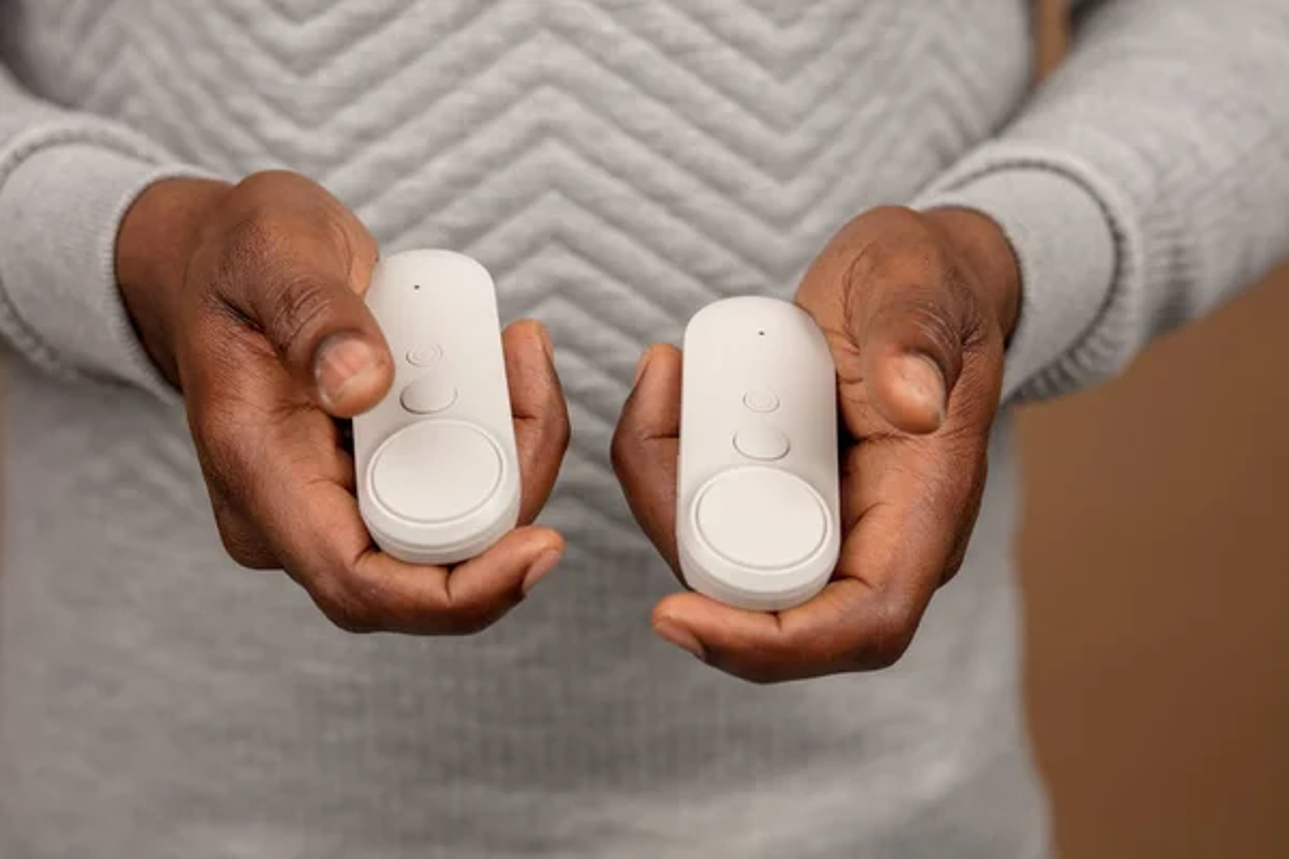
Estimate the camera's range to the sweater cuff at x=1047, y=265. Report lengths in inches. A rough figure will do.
It's about 31in away.
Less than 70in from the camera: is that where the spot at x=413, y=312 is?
yes
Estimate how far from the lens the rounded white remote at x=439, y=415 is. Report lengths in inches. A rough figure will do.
The rounded white remote at x=439, y=415 sits about 28in away.
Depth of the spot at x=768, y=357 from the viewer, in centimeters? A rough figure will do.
Roughly 74cm from the viewpoint.
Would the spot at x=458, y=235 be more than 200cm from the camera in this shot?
no
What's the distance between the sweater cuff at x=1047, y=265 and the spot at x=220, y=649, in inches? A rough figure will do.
Around 13in.
